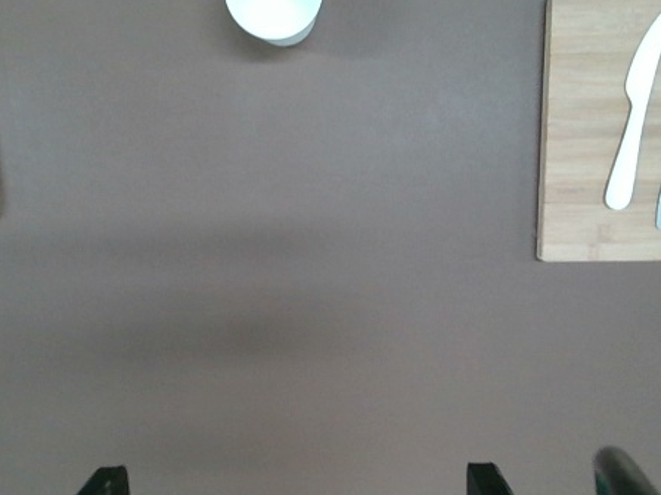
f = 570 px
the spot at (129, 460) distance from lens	59.1cm
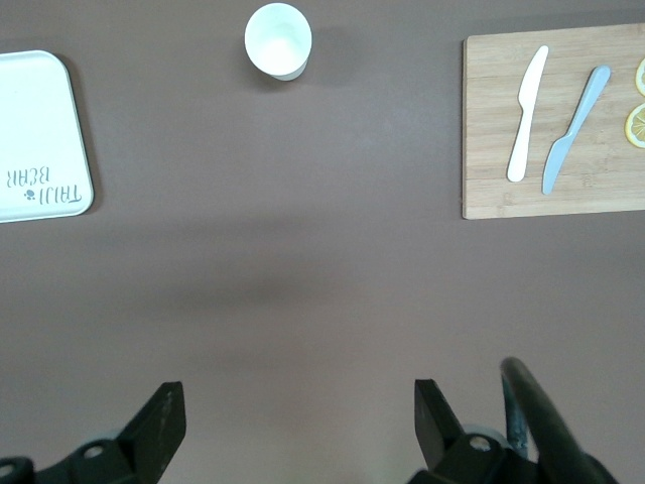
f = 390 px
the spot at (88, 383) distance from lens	61.9cm
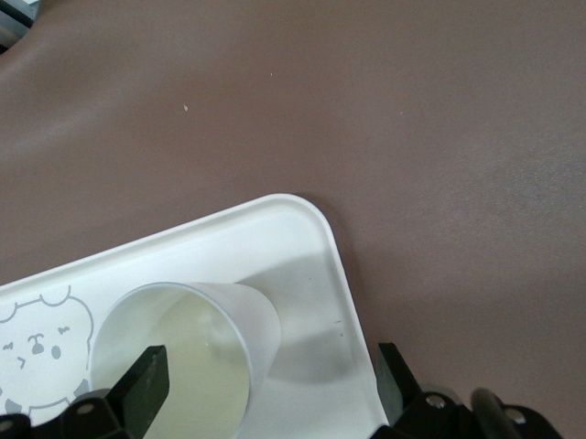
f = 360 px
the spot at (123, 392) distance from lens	11.4cm
